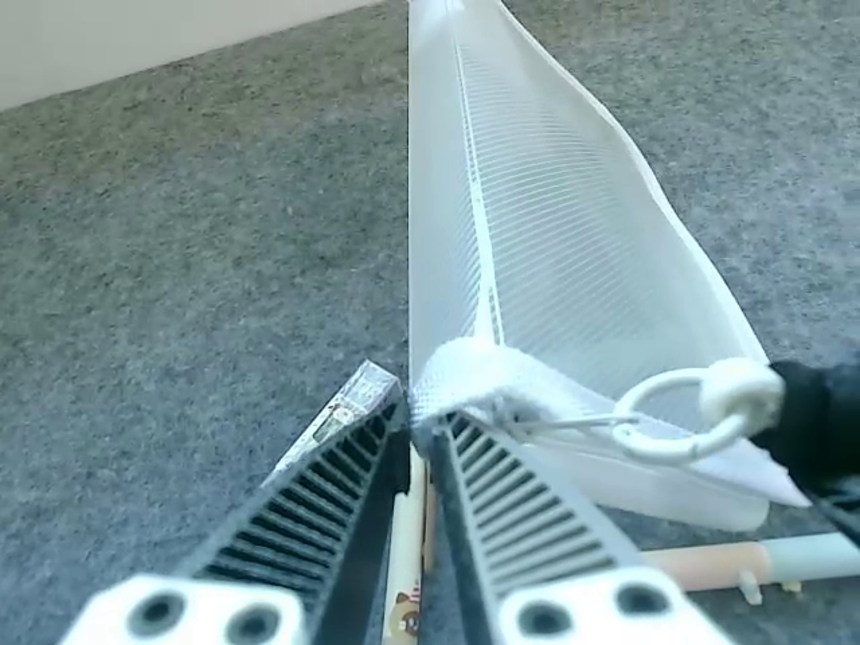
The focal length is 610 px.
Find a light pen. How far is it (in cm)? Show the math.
Pixel: (753, 556)
Edge pixels: (750, 542), (756, 603)
Span in the image = √((756 − 750)² + (603 − 542)²) = 61 px
Real span ≈ 1.8 cm
Depth = focal length × real span / span in the image = 610 × 1.8 / 61 = 18.0 cm
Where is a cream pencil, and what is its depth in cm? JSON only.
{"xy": [405, 566], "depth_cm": 20.4}
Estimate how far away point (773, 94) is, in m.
0.340
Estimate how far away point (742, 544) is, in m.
0.195
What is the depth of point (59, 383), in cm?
26.0
